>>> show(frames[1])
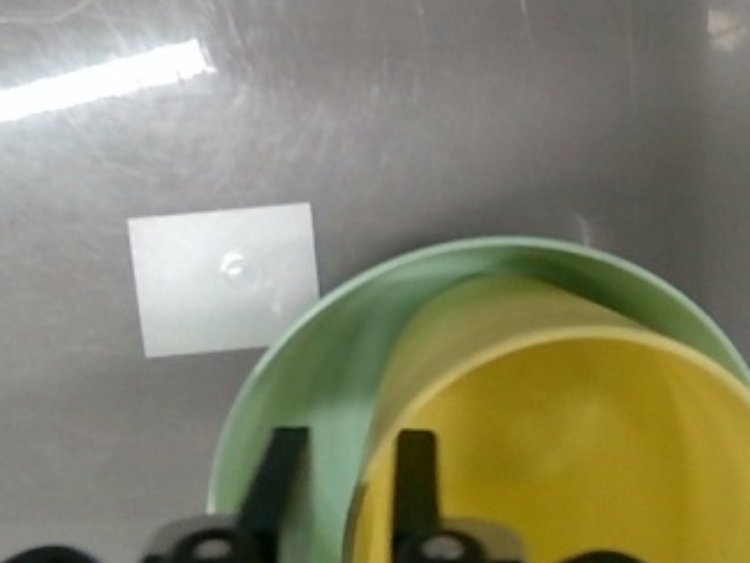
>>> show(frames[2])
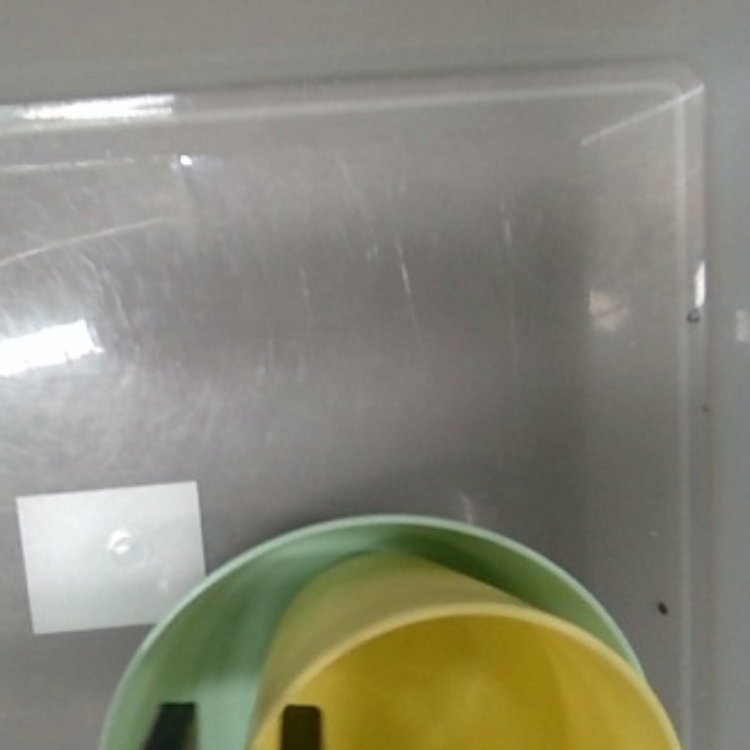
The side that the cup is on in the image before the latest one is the right.
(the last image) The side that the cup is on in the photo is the right.
